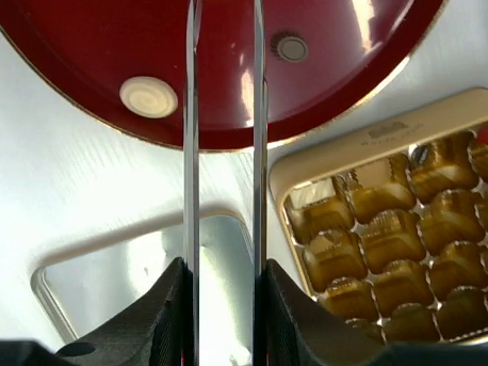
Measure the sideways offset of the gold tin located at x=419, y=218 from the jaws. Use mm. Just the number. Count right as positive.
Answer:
131
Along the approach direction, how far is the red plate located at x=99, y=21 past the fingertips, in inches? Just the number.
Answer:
7
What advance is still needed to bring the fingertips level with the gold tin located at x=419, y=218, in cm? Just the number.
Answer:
10
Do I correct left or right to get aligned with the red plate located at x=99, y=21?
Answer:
left
